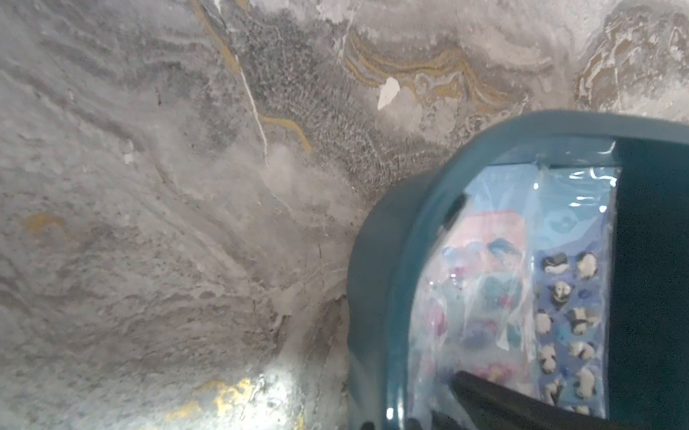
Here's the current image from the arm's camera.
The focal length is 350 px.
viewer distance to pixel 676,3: 18 centimeters.
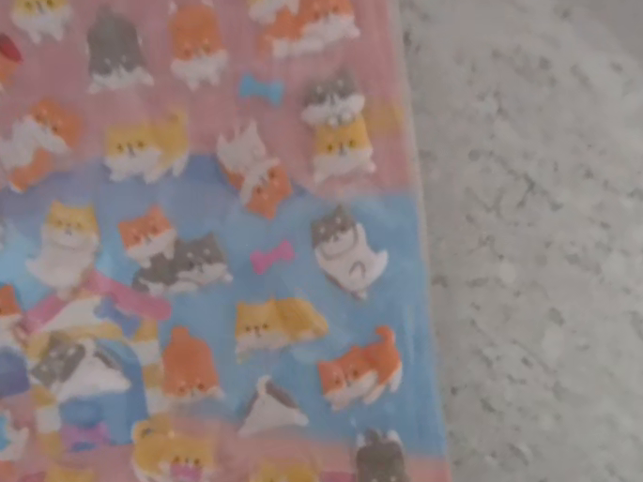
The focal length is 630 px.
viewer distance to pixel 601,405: 10 centimeters.
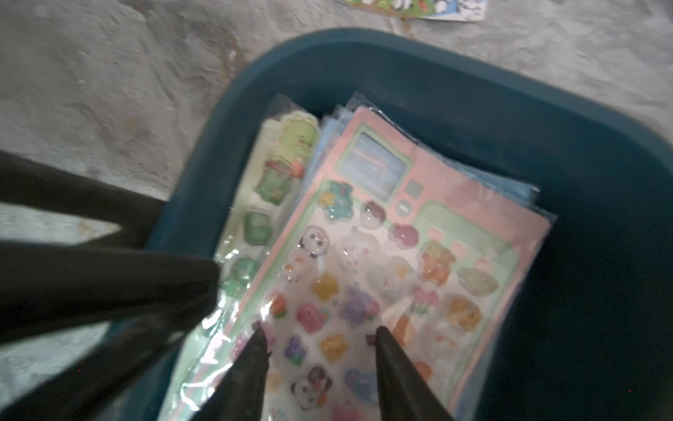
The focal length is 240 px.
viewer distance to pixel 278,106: 10 centimeters.
